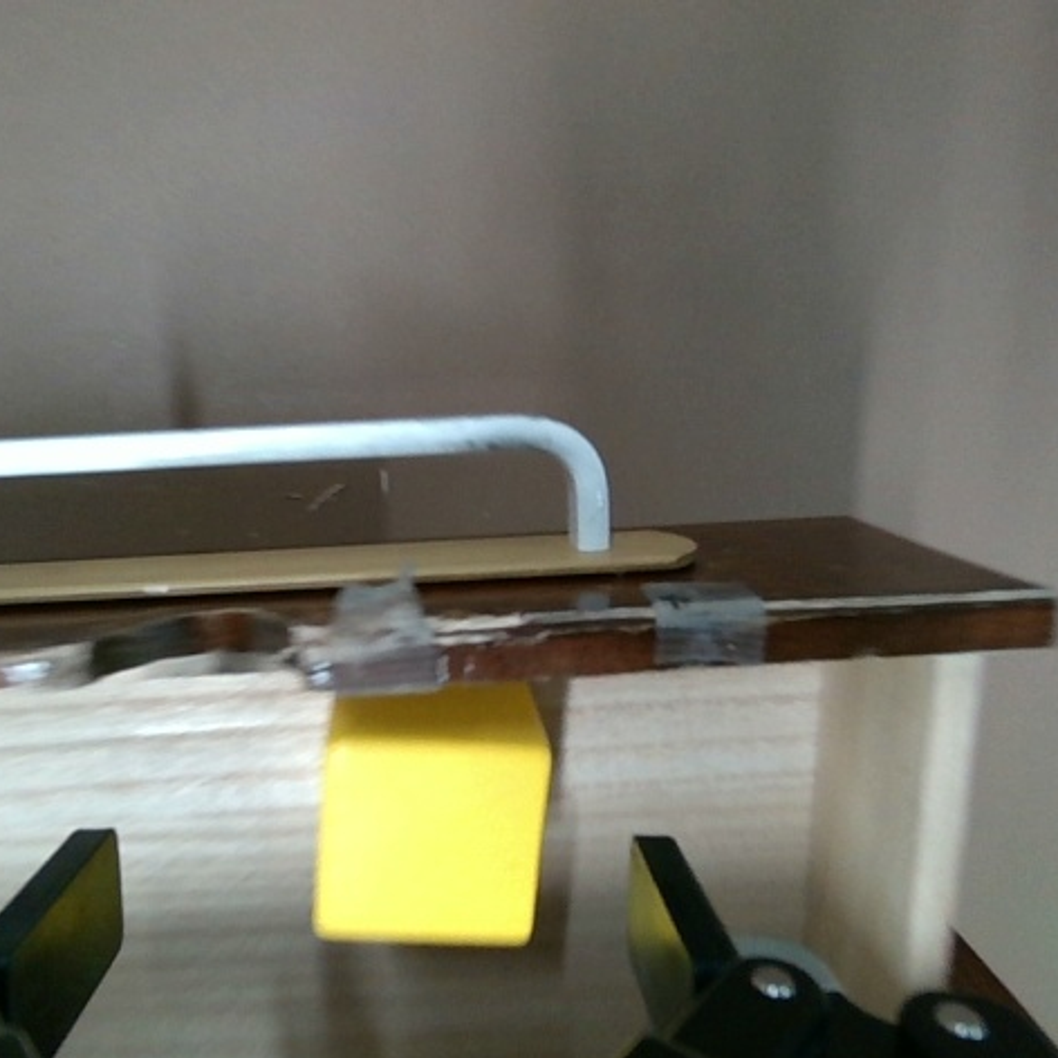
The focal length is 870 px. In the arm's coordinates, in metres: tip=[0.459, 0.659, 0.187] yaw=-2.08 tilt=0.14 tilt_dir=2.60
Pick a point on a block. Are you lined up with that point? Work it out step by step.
Block: at (429, 812)
Where the gripper would land: (387, 808)
Offset right in the picture: about 0.009 m
Offset up in the picture: about -0.001 m
Picture right, in the arm's axes = (cos(yaw), sin(yaw)) = (cos(-2.08), sin(-2.08)) = (-0.487, -0.873)
Picture up, in the arm's axes = (-sin(yaw), cos(yaw)) = (0.873, -0.487)
Move = offset right * picture right + offset up * picture up = 0.009 * (-0.487, -0.873) + (-0.001) * (0.873, -0.487) = (-0.005, -0.007) m
New position = tip + move = (0.459, 0.659) + (-0.005, -0.007) = (0.454, 0.652) m
Length of the move = sqrt((-0.005)^2 + (-0.007)^2) = 0.009 m
Lined up (within 0.02 m)? 0.009 < 0.02, so yes
